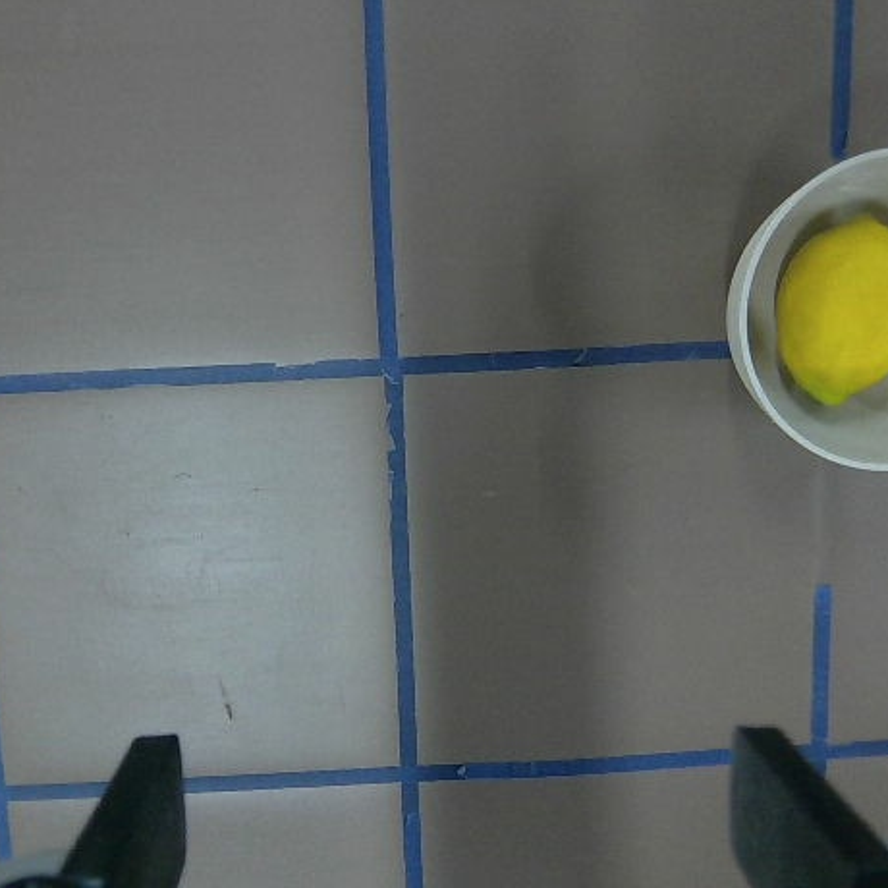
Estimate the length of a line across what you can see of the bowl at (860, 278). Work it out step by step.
Real size ≈ 14.4 cm
Opposite edges: (860, 155), (860, 468)
Apparent size = 468 - 155 = 313 px
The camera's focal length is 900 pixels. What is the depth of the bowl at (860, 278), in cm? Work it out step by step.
Distance = focal length × real size / apparent size = 900 × 14.4 / 313 = 41.4 cm
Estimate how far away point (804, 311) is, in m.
0.436
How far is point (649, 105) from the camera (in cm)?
46.6
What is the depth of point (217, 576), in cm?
50.0
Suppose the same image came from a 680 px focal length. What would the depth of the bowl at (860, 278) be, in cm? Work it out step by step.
Distance = focal length × real size / apparent size = 680 × 14.4 / 313 = 31.3 cm
